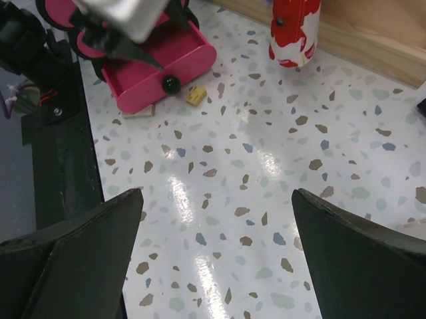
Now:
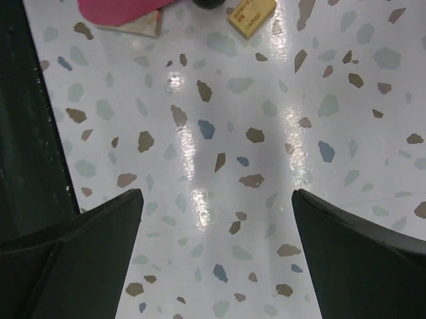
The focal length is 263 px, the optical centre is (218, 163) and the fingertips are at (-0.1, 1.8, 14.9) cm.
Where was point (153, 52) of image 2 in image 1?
[151, 123]
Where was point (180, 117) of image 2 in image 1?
[166, 149]
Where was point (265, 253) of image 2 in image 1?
[227, 217]
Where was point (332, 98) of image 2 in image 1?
[244, 122]
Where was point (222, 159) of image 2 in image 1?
[192, 165]
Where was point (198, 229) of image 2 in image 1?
[182, 211]
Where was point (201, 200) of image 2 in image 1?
[182, 192]
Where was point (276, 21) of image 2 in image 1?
[208, 97]
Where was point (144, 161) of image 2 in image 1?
[147, 177]
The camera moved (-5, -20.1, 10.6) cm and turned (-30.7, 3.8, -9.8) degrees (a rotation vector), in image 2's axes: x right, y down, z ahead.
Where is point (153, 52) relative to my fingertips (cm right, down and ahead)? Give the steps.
Same point in image 1: (151, 123)
Lens distortion: small
With the camera's turn undone = (151, 123) rotated by (30.7, -3.8, 9.8) degrees = (134, -74)
Parallax in y = -74 − 52 = -126 px
Pixels from centre = -74 − 163 = -237 px
Depth = (focal length × move down − pixels from centre × move ahead) / parallax = (263 × (-20.1) − (-237) × 10.6) / (-126) = (-5286.3 − (-2512.2)) / (-126) = -2774.1 / (-126) = 22.0 cm
Right of the camera ≈ -5.5 cm
Down from the camera ≈ -9.5 cm
From the fingertips = (right, down, depth) − fingertips = (-5.5, -9.5, 22.0) − (-0.1, 1.8, 14.9) = (-5.4, -11.3, 7.1) cm
Is that point where the fingertips would close? no
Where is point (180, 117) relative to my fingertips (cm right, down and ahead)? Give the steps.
Same point in image 1: (166, 149)
Lens distortion: small
With the camera's turn undone = (166, 149) rotated by (30.7, -3.8, 9.8) degrees = (152, -27)
Parallax in y = -27 − 117 = -144 px
Pixels from centre = -27 − 163 = -190 px
Depth = (focal length × move down − pixels from centre × move ahead) / parallax = (263 × (-20.1) − (-190) × 10.6) / (-144) = (-5286.3 − (-2014)) / (-144) = -3272.3 / (-144) = 22.7 cm
Right of the camera = (x − centre x) × depth / focal length = (180 − 218) × 22.7 / 263 = -3.3 cm
Down from the camera = (y − centre y) × depth / focal length = (117 − 163) × 22.7 / 263 = -4.0 cm
From the fingertips = (right, down, depth) − fingertips = (-3.3, -4.0, 22.7) − (-0.1, 1.8, 14.9) = (-3.2, -5.8, 7.8) cm
Is that point where the fingertips would close? no
